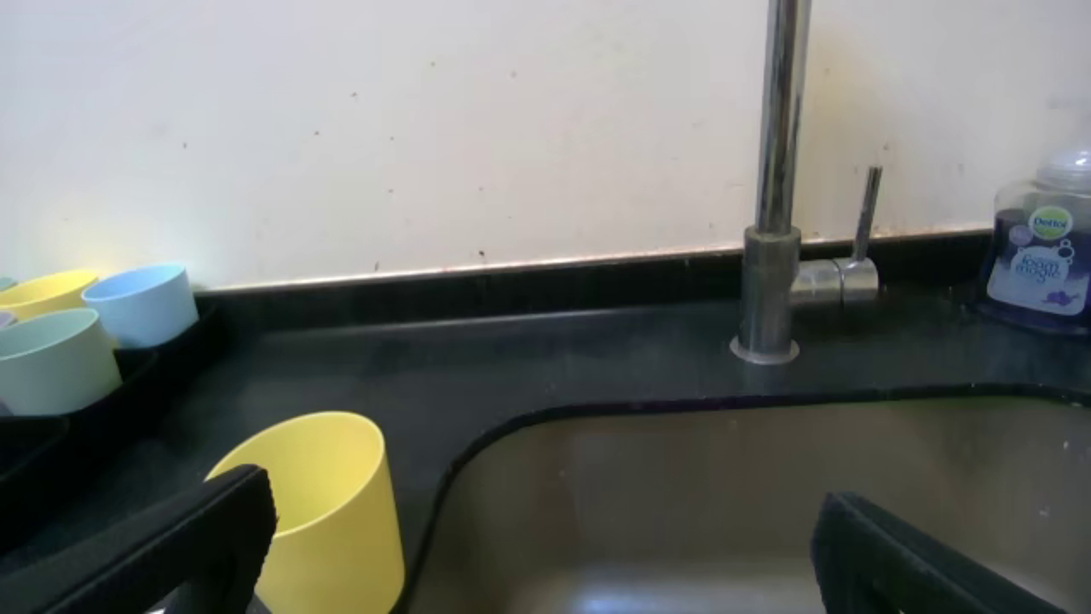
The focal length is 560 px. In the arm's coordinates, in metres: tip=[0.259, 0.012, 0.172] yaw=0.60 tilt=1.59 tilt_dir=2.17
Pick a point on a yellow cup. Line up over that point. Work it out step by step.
Yellow cup: pixel (316, 495)
Spot straight below the gripper: below the picture
Offset right in the picture ≈ -0.134 m
Offset up in the picture ≈ 0.132 m
Picture right, in the arm's axes = (cos(yaw), sin(yaw)) = (cos(0.60), sin(0.60)) = (0.825, 0.565)
Picture up, in the arm's axes = (-sin(yaw), cos(yaw)) = (-0.565, 0.825)
Move = offset right × picture right + offset up × picture up = -0.134 × (0.825, 0.565) + 0.132 × (-0.565, 0.825) = (-0.185, 0.033) m
Goal = tip + move = (0.259, 0.012) + (-0.185, 0.033) = (0.074, 0.045) m
Distance to move = √((-0.185)² + 0.033²) = 0.188 m
Lined up to begin with (within 0.02 m)? 0.188 ≥ 0.02, so no
